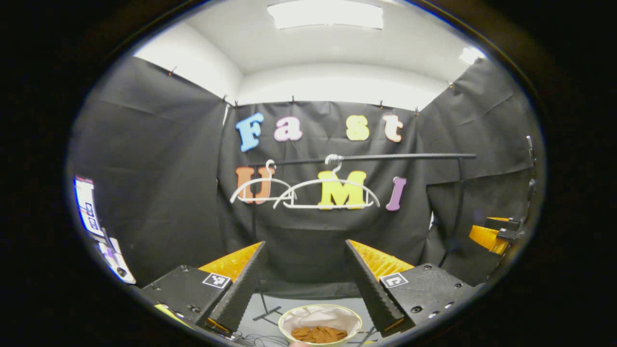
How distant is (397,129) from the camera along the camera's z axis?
1055 mm

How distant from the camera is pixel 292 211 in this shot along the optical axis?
1.08 m

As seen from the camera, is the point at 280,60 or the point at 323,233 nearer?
the point at 323,233

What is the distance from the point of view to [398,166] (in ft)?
3.31

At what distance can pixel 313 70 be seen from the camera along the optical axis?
199.7 centimetres

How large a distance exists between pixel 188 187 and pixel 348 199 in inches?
44.34

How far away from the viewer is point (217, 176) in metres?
1.10

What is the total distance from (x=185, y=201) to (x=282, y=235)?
0.75 metres

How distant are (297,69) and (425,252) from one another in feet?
10.40

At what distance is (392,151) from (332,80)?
168.7 centimetres

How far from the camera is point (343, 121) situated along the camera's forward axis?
1.14 m

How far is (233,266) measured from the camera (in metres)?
0.10

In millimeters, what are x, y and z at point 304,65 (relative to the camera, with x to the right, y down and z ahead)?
(-64, -2202, 2043)

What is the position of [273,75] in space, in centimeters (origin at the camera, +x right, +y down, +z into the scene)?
(-58.6, -194.0, 205.0)

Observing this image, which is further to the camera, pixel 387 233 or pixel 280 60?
pixel 280 60

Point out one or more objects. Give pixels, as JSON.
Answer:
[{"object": "lit panel", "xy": [89, 207]}, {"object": "brown garment", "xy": [320, 333]}, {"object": "round white-lined hamper", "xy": [318, 313]}, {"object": "black rail", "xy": [386, 157]}]

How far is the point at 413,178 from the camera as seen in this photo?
949 mm
